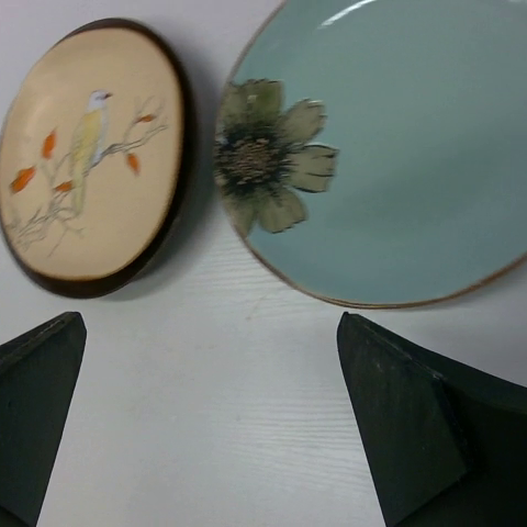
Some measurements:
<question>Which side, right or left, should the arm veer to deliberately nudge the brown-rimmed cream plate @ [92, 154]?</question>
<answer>left</answer>
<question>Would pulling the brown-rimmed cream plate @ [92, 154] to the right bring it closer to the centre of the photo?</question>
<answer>yes</answer>
